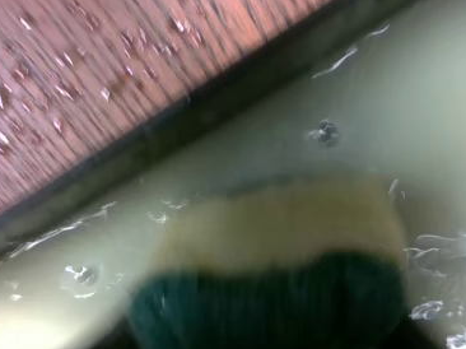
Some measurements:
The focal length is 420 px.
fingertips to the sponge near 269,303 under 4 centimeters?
Yes.
